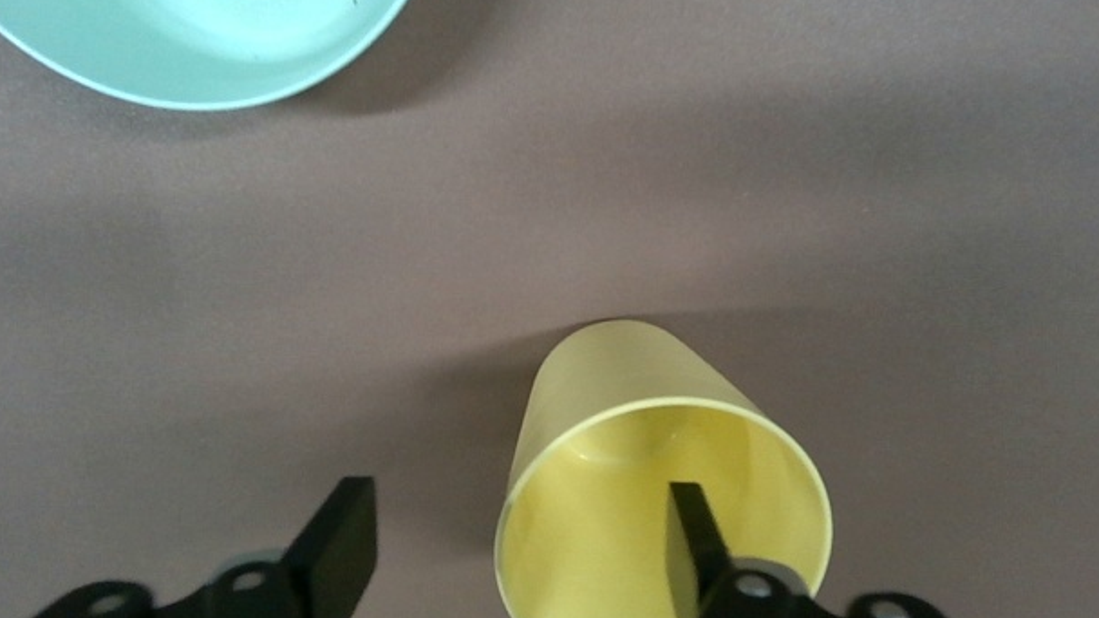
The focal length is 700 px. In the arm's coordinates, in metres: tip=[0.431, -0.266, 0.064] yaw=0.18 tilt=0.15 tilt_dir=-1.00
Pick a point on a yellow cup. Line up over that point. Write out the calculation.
Yellow cup: pixel (624, 398)
Spot straight below the gripper: (520, 536)
Error right in the image ≈ 0.023 m
Error up in the image ≈ 0.037 m
Image right, in the arm's axes = (cos(yaw), sin(yaw)) = (cos(0.18), sin(0.18)) = (0.984, 0.179)
Image up, in the arm's axes = (-sin(yaw), cos(yaw)) = (-0.179, 0.984)
Move = error right × image right + error up × image up = 0.023 × (0.984, 0.179) + 0.037 × (-0.179, 0.984) = (0.016, 0.041) m
Target = tip + move = (0.431, -0.266) + (0.016, 0.041) = (0.447, -0.225) m
Distance to move = √(0.016² + 0.041²) = 0.044 m
Lined up already (within 0.02 m)? 0.044 ≥ 0.02, so no
